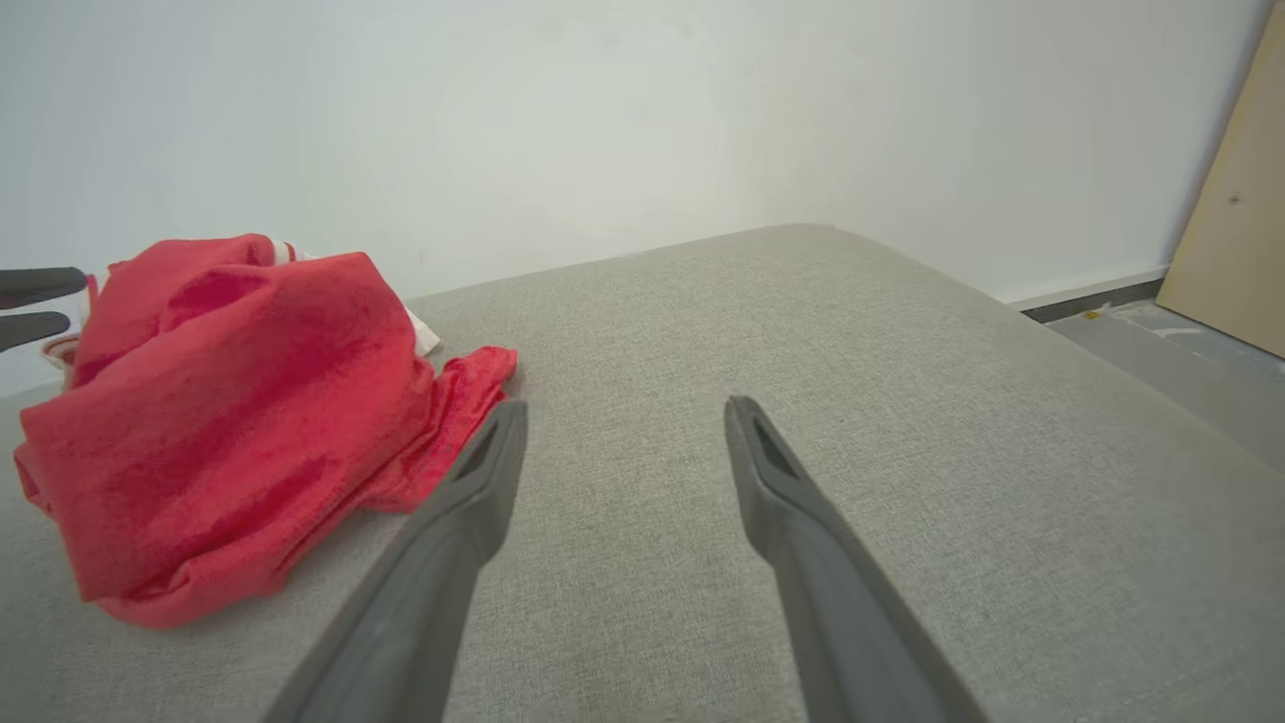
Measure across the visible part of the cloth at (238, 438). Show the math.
True span ≈ 17.9 cm
Opposite edges: (122, 619), (357, 254)
Span in pixels = √((357 − 122)² + (619 − 254)²) = 434 px
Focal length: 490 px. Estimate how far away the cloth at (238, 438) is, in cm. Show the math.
Depth = focal length × true span / span in pixels = 490 × 17.9 / 434 = 20.2 cm
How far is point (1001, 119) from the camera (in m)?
0.672
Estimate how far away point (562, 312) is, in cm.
38.6
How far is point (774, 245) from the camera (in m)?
0.479
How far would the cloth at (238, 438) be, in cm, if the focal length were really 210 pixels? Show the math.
Depth = focal length × true span / span in pixels = 210 × 17.9 / 434 = 8.7 cm
